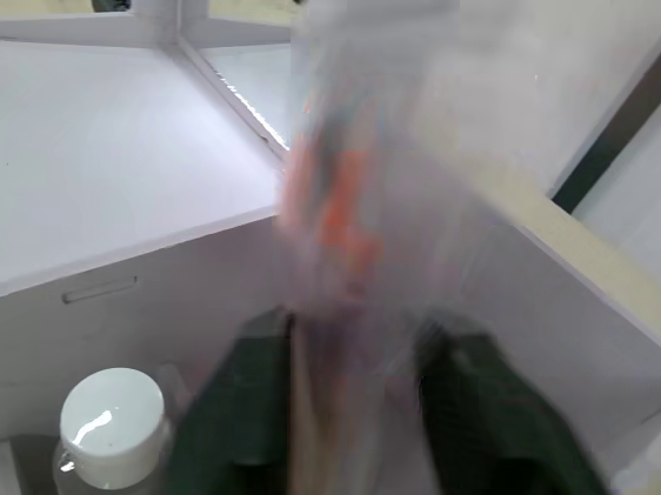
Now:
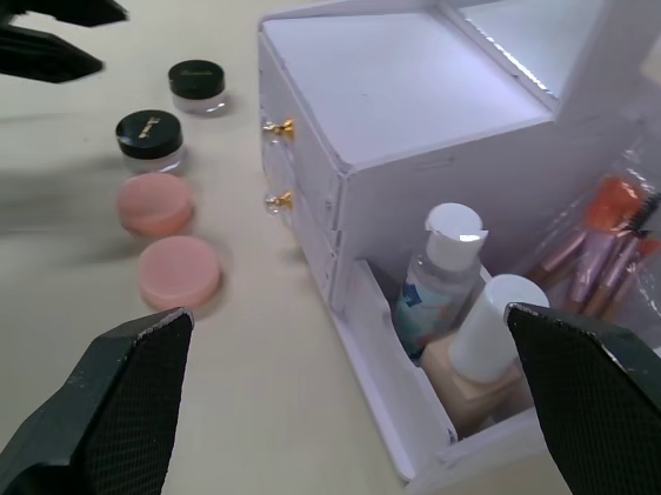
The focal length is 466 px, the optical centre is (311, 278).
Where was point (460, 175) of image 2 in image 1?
[154, 300]
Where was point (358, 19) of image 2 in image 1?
[52, 48]
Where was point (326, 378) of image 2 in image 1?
out of view
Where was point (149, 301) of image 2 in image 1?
out of view
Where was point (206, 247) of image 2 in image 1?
out of view
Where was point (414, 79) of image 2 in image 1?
[108, 138]
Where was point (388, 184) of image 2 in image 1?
[1, 330]
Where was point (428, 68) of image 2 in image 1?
[137, 123]
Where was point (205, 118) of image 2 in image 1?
out of view
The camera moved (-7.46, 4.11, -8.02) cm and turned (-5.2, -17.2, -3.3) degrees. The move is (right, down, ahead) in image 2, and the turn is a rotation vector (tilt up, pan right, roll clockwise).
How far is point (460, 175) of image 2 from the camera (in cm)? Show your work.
Same point in image 1: (154, 300)
Lens distortion: small
With the camera's turn undone = (154, 300) rotated by (5.2, 17.2, 3.3) degrees = (300, 253)
Shift in x = 300 − 460 = -160 px
Pixels from centre = 300 − 311 = -11 px
Depth = (focal length × move right − pixels from centre × move ahead) / shift = (466 × (-7.46) − (-11) × (-8.02)) / (-160) = (-3476.36 − 88.22) / (-160) = -3564.58 / (-160) = 22.3 cm
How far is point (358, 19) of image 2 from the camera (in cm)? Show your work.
Same point in image 1: (52, 48)
Lens distortion: small
With the camera's turn undone = (52, 48) rotated by (5.2, 17.2, 3.3) degrees = (219, 11)
Shift in x = 219 − 358 = -139 px
Pixels from centre = 219 − 311 = -92 px
Depth = (focal length × move right − pixels from centre × move ahead) / shift = (466 × (-7.46) − (-92) × (-8.02)) / (-139) = (-3476.36 − 737.84) / (-139) = -4214.2 / (-139) = 30.3 cm
